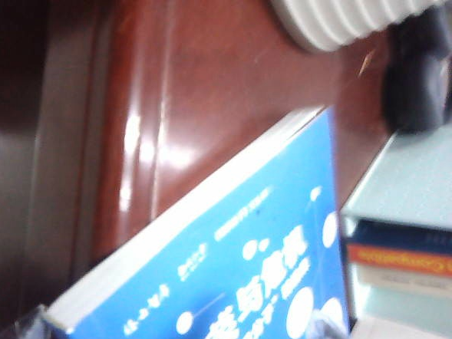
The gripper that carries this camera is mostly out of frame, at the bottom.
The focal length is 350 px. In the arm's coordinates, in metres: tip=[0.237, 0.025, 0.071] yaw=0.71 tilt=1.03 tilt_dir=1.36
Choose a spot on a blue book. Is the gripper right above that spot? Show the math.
Blue book: at (219, 285)
Spot straight below the gripper: (130, 309)
Error right in the picture ≈ 0.041 m
Error up in the picture ≈ 0.000 m
Picture right, in the arm's axes = (cos(yaw), sin(yaw)) = (cos(0.71), sin(0.71)) = (0.758, 0.652)
Picture up, in the arm's axes = (-sin(yaw), cos(yaw)) = (-0.652, 0.758)
Move = error right × picture right + error up × picture up = 0.041 × (0.758, 0.652) + 0.000 × (-0.652, 0.758) = (0.031, 0.027) m
Target = tip + move = (0.237, 0.025) + (0.031, 0.027) = (0.268, 0.052) m
Distance to move = √(0.031² + 0.027²) = 0.041 m
Lined up (within 0.02 m)? 0.041 ≥ 0.02, so no
